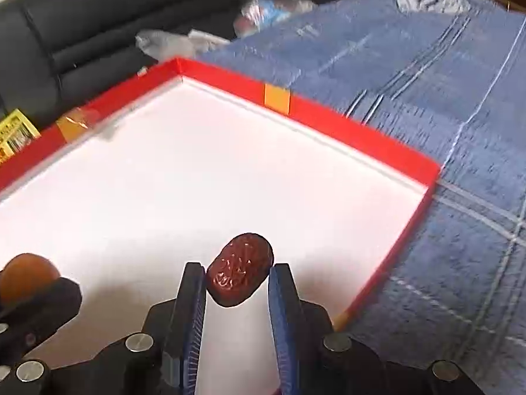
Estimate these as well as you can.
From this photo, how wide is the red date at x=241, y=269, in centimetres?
About 1.8 centimetres
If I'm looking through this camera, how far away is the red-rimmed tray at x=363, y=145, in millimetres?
About 230 millimetres
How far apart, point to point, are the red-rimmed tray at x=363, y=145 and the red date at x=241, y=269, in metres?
About 0.149 metres
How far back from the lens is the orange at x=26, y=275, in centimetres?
About 13.8 centimetres
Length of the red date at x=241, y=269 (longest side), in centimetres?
About 2.9 centimetres
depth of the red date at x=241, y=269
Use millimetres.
About 121 millimetres
